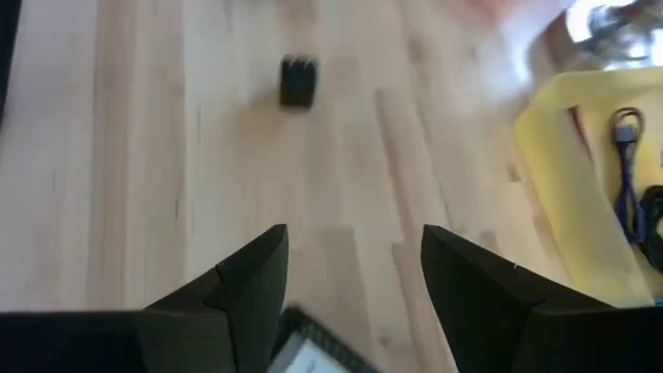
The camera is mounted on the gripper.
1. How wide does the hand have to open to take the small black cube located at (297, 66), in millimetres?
30 mm
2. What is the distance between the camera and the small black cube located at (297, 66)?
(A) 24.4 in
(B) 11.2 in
B
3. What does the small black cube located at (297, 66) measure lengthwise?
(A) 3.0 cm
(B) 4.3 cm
B
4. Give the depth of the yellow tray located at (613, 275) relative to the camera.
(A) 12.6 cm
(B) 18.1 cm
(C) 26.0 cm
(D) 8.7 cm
C
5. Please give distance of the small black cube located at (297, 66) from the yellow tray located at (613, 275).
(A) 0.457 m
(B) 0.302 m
B
